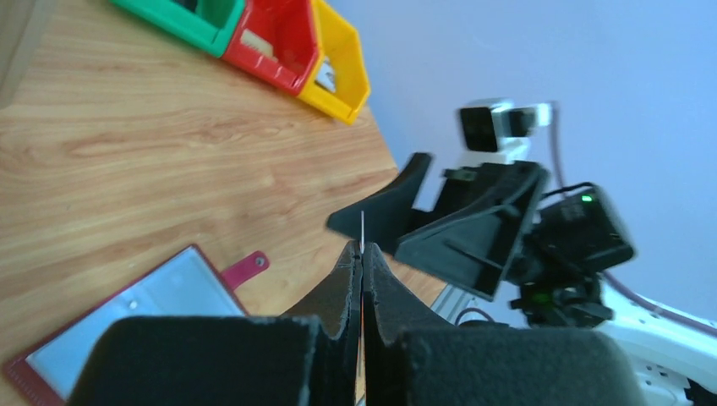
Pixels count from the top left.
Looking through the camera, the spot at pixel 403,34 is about 747 mm away.
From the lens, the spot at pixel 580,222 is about 296 mm away.
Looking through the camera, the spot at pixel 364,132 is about 706 mm away.
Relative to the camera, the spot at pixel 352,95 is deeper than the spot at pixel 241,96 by 141 mm.
